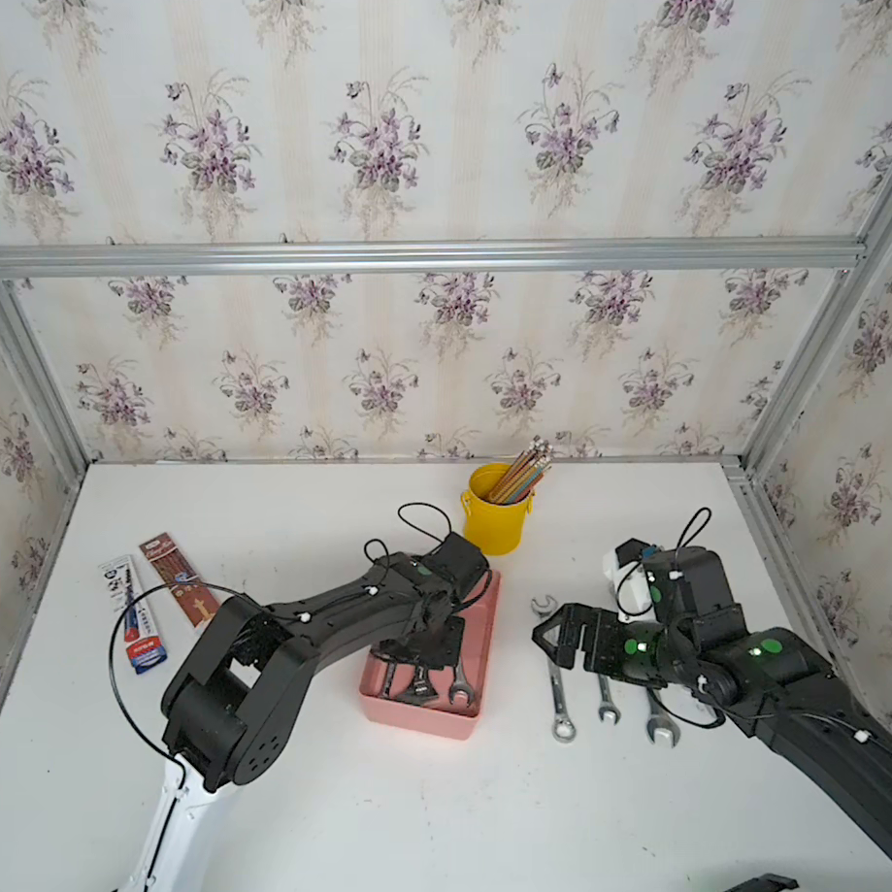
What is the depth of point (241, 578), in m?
1.076
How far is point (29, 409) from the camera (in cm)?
111.7
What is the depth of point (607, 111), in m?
0.863
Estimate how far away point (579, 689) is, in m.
0.957
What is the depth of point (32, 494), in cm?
113.0
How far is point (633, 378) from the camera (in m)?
1.162
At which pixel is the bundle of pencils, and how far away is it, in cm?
(530, 461), 101.0 cm
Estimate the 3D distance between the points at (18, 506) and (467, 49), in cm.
88.3
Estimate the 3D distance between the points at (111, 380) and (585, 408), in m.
0.781
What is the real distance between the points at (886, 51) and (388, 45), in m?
0.568
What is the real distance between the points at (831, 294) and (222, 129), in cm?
86.7
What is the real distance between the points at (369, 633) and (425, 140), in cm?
63.0
